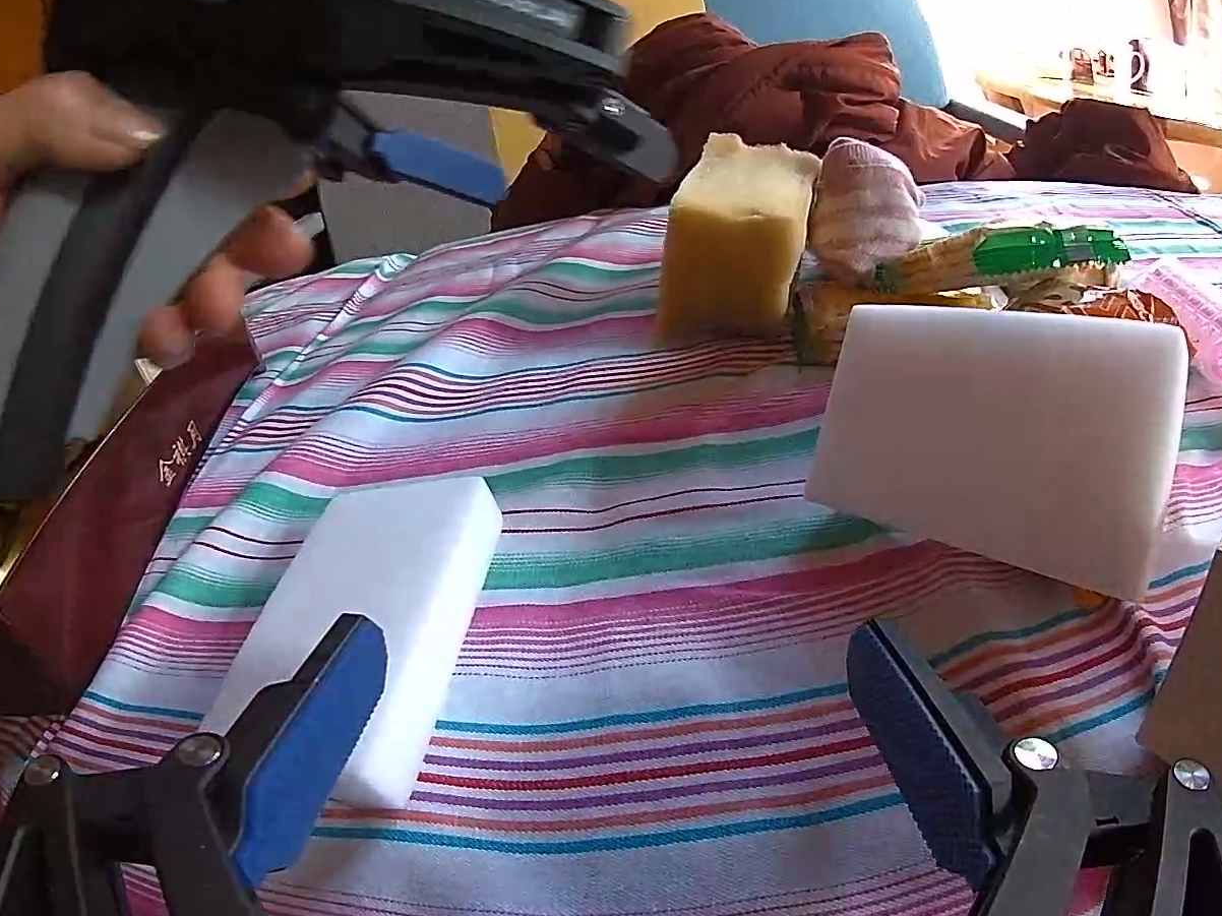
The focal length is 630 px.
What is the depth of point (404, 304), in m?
0.391
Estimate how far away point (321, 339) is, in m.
0.382
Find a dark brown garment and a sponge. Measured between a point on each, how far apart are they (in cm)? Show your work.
Dark brown garment: pixel (1106, 143), depth ≈ 37.7 cm
Sponge: pixel (733, 244), depth ≈ 23.9 cm
Offset in the image plane ≈ 42.9 cm
Depth offset = 37.7 - 23.9 = 13.8 cm
Total distance = √(offset in the image plane² + depth offset²) = √(42.9² + 13.8²) = 45.1 cm
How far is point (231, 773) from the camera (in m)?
0.063
